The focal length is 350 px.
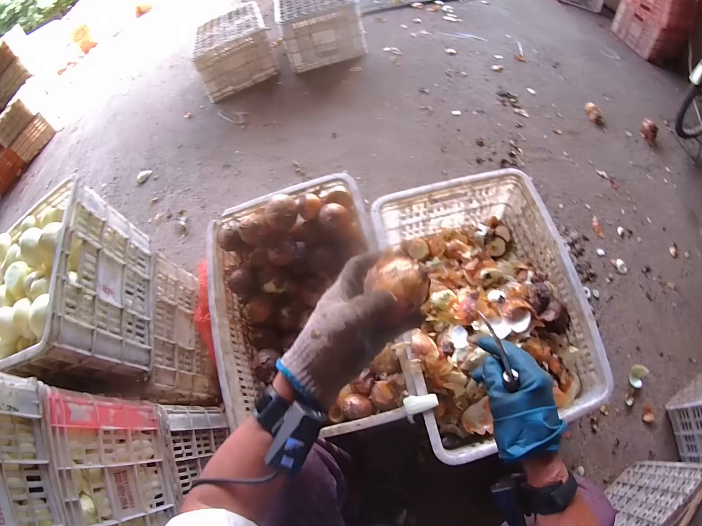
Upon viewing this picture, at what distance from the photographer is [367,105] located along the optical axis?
3.978 ft

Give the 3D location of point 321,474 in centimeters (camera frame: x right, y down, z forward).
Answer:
(-4.6, 28.1, 39.8)

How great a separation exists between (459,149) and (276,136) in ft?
2.159

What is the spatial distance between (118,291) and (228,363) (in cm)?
27.3

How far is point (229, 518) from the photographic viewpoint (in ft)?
0.766

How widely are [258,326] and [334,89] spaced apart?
0.980m

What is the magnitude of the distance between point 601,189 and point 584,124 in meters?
0.320

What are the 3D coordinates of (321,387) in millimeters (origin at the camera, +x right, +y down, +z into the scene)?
(-30, 119, 317)

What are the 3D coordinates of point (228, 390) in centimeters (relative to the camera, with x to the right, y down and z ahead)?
(-23.6, 23.6, 59.4)

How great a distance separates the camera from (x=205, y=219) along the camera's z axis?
3.564 ft

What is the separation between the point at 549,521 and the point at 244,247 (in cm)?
73.9

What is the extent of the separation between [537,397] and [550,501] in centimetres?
12.2

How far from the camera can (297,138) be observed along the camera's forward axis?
3.904 feet

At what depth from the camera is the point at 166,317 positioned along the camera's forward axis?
73.9cm

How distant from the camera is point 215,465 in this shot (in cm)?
27.7

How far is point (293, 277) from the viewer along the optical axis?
2.575 feet

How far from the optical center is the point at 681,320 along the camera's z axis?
692 mm

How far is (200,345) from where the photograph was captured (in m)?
0.831
